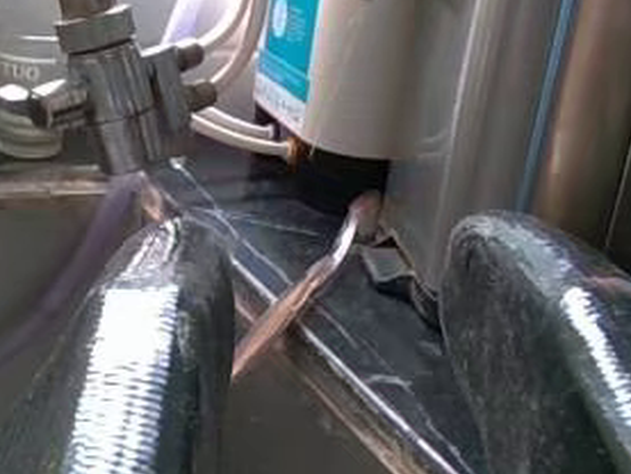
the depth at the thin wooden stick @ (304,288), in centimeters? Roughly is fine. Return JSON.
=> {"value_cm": 34}
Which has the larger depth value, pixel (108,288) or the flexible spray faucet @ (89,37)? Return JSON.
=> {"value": "flexible spray faucet @ (89,37)"}
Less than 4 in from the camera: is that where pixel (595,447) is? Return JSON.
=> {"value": true}
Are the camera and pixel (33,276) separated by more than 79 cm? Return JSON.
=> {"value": false}
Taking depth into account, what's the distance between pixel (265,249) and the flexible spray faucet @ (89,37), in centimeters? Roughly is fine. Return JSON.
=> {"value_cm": 13}
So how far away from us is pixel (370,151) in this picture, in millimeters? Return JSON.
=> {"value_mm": 402}
